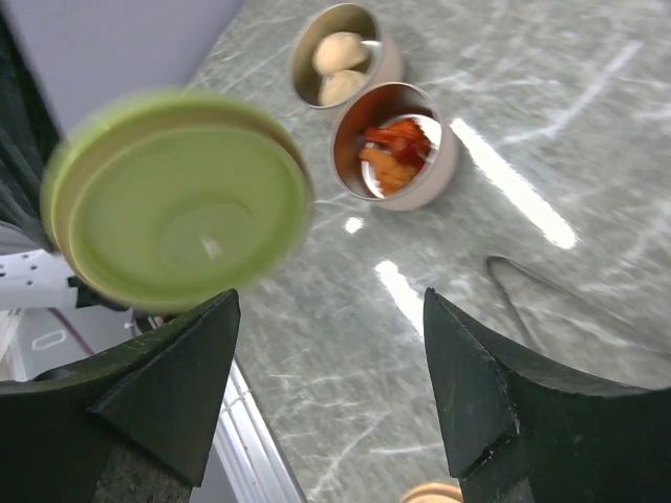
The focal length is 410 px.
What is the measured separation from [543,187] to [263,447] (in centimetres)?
42.4

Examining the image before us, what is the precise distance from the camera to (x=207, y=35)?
648mm

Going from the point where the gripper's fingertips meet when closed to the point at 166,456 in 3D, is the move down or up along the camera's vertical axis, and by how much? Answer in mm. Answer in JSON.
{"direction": "down", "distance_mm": 27}

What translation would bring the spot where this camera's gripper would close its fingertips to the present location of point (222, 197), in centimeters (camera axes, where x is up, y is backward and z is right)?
(4.2, -3.6, -4.9)

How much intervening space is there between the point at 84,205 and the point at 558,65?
1.313ft

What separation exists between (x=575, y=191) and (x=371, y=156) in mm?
195

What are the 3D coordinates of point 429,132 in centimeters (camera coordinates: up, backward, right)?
(11.9, -41.8, 8.7)

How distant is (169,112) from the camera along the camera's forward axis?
150 millimetres

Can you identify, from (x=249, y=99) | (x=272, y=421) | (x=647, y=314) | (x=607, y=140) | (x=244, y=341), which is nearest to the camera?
(x=647, y=314)

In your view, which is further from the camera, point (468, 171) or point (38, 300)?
point (38, 300)

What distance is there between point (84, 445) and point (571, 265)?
0.37 metres

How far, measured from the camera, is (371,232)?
0.46 m

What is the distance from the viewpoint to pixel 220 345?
12.8 cm

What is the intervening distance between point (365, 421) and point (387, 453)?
0.04 metres

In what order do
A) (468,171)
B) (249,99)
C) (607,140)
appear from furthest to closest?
(249,99)
(468,171)
(607,140)

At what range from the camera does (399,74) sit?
44.4 centimetres

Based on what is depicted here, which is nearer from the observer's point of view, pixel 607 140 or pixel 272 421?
pixel 607 140

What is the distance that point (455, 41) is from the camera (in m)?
0.43

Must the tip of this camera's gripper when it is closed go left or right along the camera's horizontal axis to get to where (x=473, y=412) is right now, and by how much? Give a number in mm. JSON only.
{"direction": "right", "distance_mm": 34}

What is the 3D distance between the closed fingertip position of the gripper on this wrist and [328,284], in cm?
32.8

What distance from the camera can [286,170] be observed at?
189 millimetres

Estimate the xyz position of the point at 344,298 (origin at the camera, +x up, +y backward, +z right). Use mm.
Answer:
(-55, -463, 1)

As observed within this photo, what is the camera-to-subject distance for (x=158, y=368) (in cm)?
8.6

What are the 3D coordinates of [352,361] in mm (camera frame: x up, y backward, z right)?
(-122, -449, 10)

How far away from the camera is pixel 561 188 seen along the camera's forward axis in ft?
1.19

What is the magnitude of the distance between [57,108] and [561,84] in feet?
2.27
